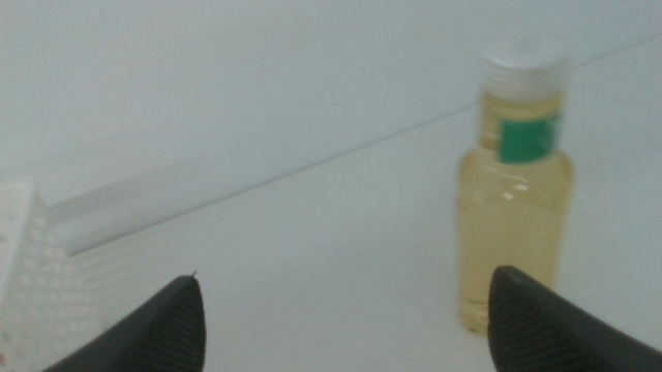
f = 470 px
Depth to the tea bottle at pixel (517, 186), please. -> approximately 25.5 cm
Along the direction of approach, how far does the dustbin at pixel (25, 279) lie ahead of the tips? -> approximately 14.8 cm
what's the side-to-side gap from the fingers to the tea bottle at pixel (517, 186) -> 9.7 cm right
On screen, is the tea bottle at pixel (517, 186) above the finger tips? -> yes
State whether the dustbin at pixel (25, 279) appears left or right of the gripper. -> left
